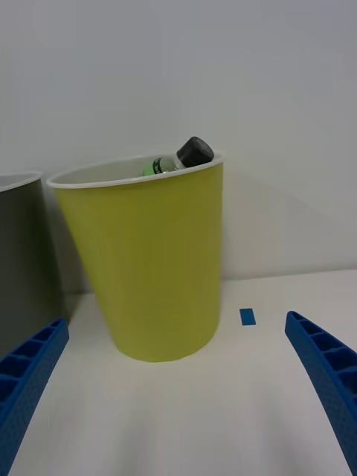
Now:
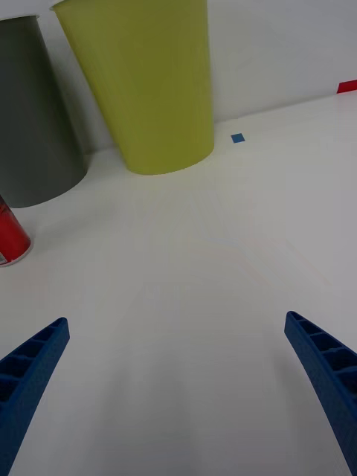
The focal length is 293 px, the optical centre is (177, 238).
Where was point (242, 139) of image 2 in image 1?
[252, 320]
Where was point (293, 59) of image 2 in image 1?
[313, 229]
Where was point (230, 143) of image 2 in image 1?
[238, 322]
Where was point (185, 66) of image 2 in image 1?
[190, 259]
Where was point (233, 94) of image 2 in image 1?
[245, 255]
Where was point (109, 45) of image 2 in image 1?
[102, 234]
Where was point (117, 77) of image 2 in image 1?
[108, 263]
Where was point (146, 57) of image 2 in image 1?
[143, 250]
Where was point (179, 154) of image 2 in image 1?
[173, 344]
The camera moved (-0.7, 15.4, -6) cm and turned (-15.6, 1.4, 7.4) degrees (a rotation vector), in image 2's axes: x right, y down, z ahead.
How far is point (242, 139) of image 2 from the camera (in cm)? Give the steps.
In image 1: (252, 320)
Lens distortion: small
Corrected for the turn = (252, 320) rotated by (15.6, -1.4, -7.4) degrees = (247, 229)
Shift in y = 229 - 139 = 90 px
Pixels from centre = 229 - 238 = -9 px
Depth = (focal length * move down - pixels from centre * move ahead) / shift = (293 * 15.4 - (-9) * (-6)) / 90 = (4512.2 - 54) / 90 = 4458.2 / 90 = 49.5 cm
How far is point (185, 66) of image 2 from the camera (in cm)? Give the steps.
In image 1: (190, 259)
Lens distortion: small
Corrected for the turn = (190, 259) rotated by (15.6, -1.4, -7.4) degrees = (180, 177)
Shift in y = 177 - 66 = 111 px
Pixels from centre = 177 - 238 = -61 px
Depth = (focal length * move down - pixels from centre * move ahead) / shift = (293 * 15.4 - (-61) * (-6)) / 111 = (4512.2 - 366) / 111 = 4146.2 / 111 = 37.4 cm
